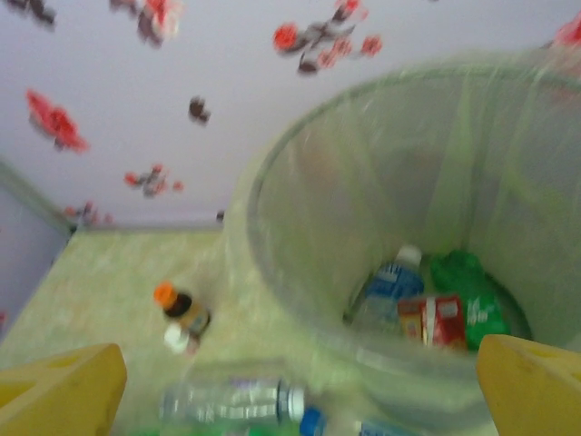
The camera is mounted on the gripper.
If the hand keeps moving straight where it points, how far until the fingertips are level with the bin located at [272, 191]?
19.4 cm
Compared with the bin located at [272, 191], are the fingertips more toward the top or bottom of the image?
Bottom
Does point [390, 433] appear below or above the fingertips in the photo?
Below
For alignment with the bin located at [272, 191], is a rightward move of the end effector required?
No
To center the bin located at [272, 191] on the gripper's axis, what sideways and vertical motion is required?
1.8 cm to the left and 2.6 cm down
